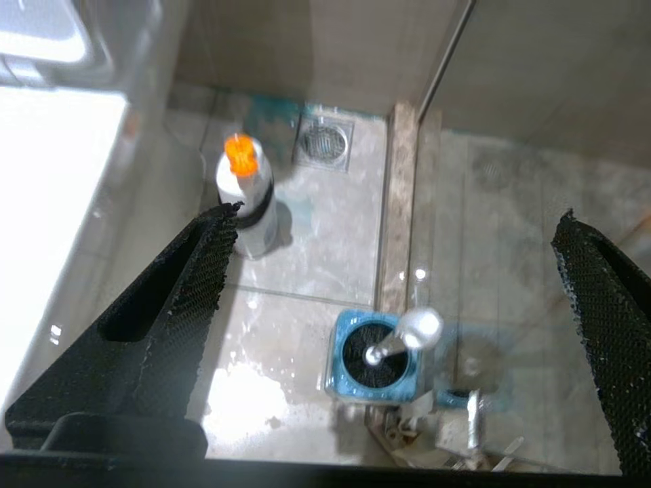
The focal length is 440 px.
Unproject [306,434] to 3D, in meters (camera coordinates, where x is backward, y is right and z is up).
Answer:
(-0.636, -0.027, -0.277)

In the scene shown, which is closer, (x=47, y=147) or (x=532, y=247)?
(x=47, y=147)

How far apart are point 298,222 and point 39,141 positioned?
0.466 metres

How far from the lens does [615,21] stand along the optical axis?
52.4 cm

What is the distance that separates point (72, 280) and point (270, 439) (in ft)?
1.422

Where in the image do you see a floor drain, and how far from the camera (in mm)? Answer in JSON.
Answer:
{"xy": [324, 141], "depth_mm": 798}

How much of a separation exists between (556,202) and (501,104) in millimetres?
215

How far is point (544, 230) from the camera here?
2.465 ft

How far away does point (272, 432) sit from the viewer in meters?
0.635

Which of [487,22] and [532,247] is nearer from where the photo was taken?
[487,22]

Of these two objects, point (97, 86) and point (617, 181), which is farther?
point (617, 181)

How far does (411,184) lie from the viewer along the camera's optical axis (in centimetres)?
72.9

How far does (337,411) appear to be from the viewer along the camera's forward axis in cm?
64.9

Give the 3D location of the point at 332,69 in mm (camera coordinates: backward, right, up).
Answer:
(-718, 13, 290)

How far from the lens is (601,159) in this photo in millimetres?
793

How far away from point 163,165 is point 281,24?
277 mm

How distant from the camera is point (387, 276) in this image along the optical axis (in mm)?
675

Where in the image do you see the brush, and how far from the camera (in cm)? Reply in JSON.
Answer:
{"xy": [419, 327], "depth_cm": 25.9}

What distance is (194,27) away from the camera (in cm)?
68.3
